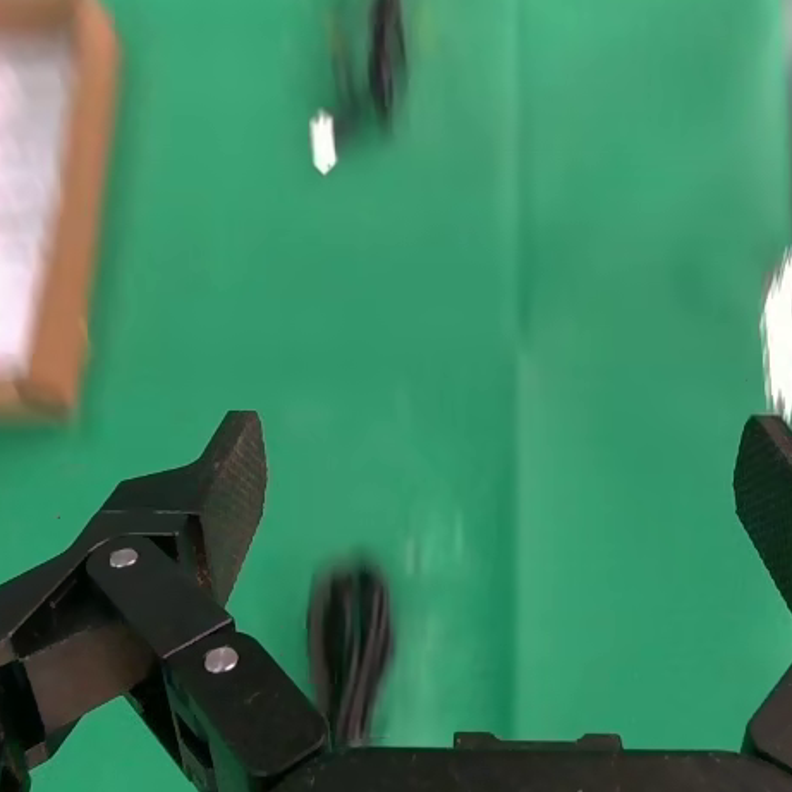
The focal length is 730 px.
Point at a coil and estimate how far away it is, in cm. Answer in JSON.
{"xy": [351, 643], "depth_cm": 35.4}
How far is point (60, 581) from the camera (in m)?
0.102
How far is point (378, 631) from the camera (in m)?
0.355
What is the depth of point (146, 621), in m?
0.093
